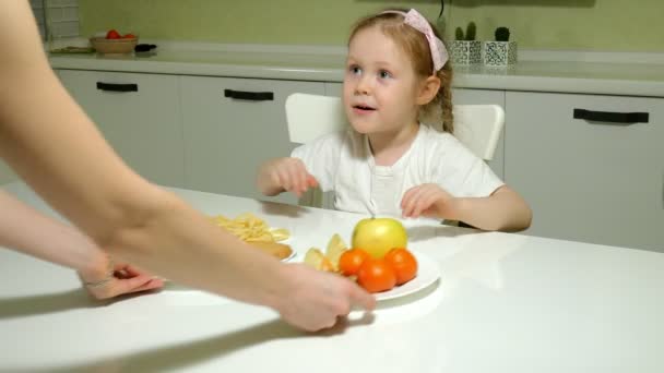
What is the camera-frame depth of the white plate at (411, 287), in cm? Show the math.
Edge pixels: (423, 254), (377, 301)
Actual size across the line of sight ~ 9.5 cm
Size in pixels = sqrt((423 - 377)**2 + (301 - 254)**2) = 66 px
Focal length ~ 850 px
Distance from the camera = focal length * actual size / size in pixels = 850 * 9.5 / 66 = 122.3 cm
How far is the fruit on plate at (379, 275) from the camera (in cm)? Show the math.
Edge pixels: (356, 277), (396, 277)
Actual size across the line of sight ~ 5.6 cm
Size in pixels = 396 - 356 = 40 px
Distance from the camera = focal length * actual size / size in pixels = 850 * 5.6 / 40 = 119.0 cm
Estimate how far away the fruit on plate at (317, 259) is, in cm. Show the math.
Edge pixels: (305, 254), (335, 269)
Actual size across the line of sight ~ 5.0 cm
Size in pixels = sqrt((335 - 305)**2 + (269 - 254)**2) = 34 px
Distance from the camera = focal length * actual size / size in pixels = 850 * 5.0 / 34 = 125.0 cm
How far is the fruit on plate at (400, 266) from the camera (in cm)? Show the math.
Edge pixels: (395, 248), (409, 281)
Actual size across the line of sight ~ 5.2 cm
Size in pixels = sqrt((409 - 395)**2 + (281 - 248)**2) = 36 px
Distance from the camera = focal length * actual size / size in pixels = 850 * 5.2 / 36 = 122.8 cm
